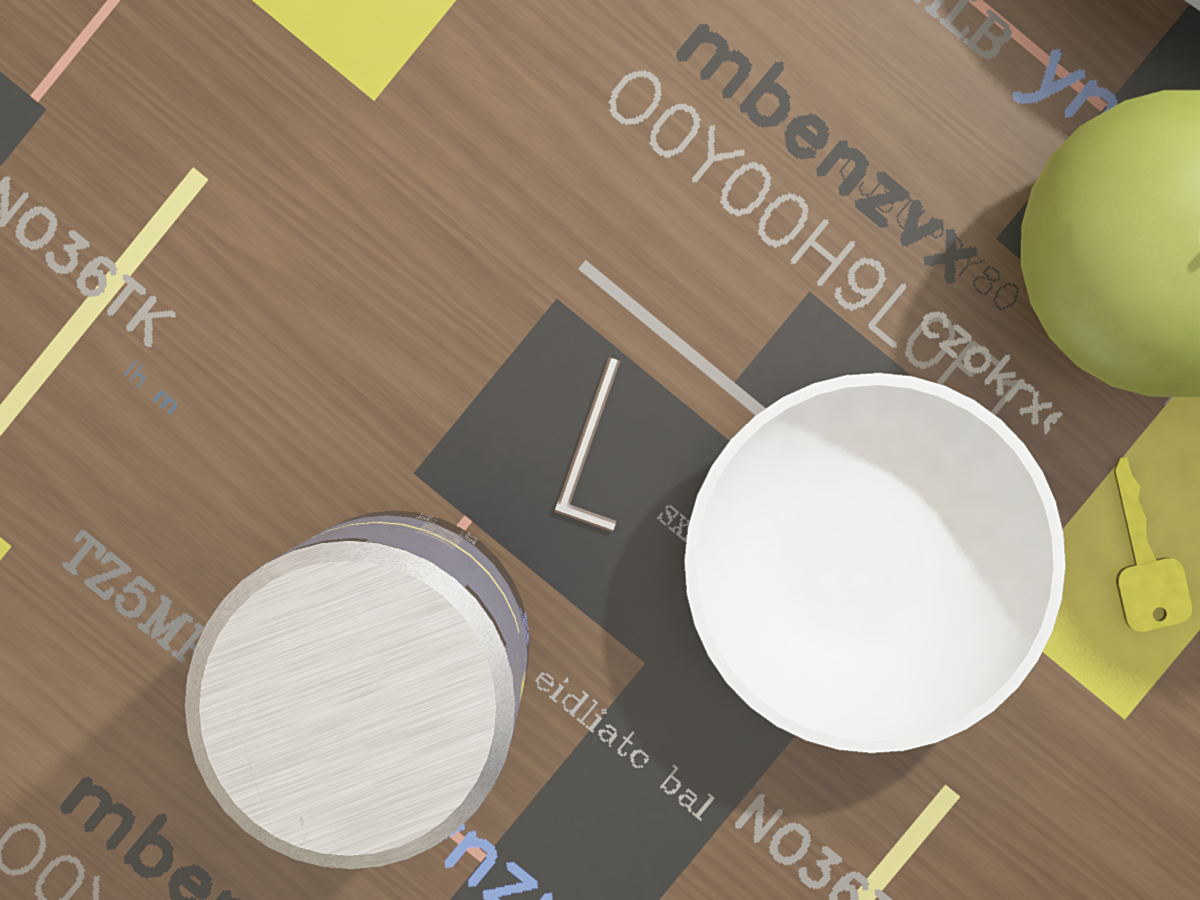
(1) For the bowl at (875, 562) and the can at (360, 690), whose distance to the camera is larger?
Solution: bowl
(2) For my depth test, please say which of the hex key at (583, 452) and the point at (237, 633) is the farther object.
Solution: hex key at (583, 452)
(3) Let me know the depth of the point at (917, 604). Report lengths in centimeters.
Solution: 54.1
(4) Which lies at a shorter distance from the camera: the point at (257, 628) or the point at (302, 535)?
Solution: point at (257, 628)
